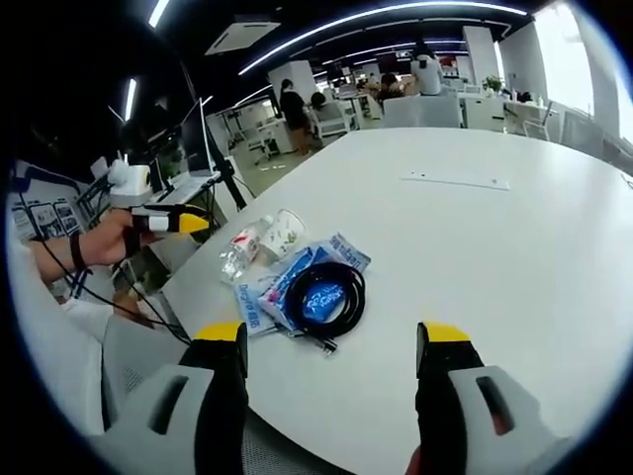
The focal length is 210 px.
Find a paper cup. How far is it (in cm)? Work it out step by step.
Pixel: (287, 230)
Edge pixels: (266, 253), (296, 216)
Apparent span = √((296 − 266)² + (253 − 216)²) = 48 px
Actual span ≈ 8.7 cm
Distance = focal length × actual span / apparent span = 210 × 8.7 / 48 = 38.1 cm
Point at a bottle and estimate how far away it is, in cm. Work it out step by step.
Pixel: (238, 254)
Edge pixels: (233, 238), (255, 255)
Apparent span = √((255 − 233)² + (255 − 238)²) = 28 px
Actual span ≈ 5.4 cm
Distance = focal length × actual span / apparent span = 210 × 5.4 / 28 = 40.5 cm
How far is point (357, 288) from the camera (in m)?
0.27
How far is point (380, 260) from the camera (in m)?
0.32
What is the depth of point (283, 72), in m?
3.56
